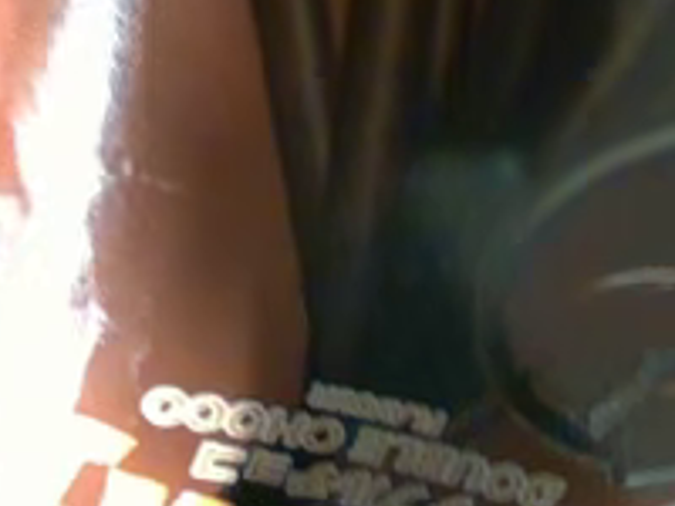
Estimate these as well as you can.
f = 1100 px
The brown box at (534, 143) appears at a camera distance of 0.08 metres.
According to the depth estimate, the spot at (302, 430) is 0.09 metres from the camera.
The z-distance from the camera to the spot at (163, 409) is 0.09 metres.
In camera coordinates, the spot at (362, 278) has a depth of 0.09 metres.
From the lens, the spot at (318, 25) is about 0.08 metres away.
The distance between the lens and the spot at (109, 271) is 0.08 metres.
